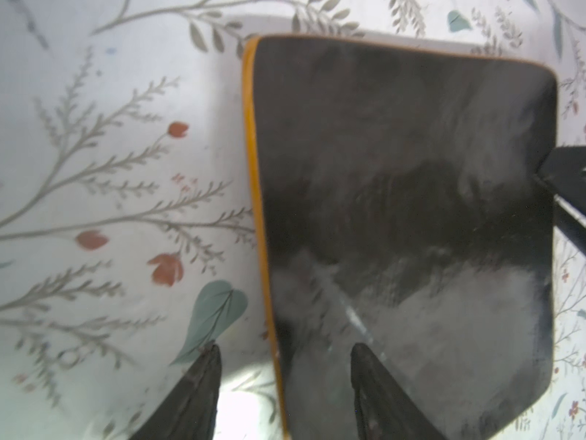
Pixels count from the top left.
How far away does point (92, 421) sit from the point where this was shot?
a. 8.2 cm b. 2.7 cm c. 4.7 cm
a

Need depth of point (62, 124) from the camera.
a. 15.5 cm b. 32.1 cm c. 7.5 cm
c

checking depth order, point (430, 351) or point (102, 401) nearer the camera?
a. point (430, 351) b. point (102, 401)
b

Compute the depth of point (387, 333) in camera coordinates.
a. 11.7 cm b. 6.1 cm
a

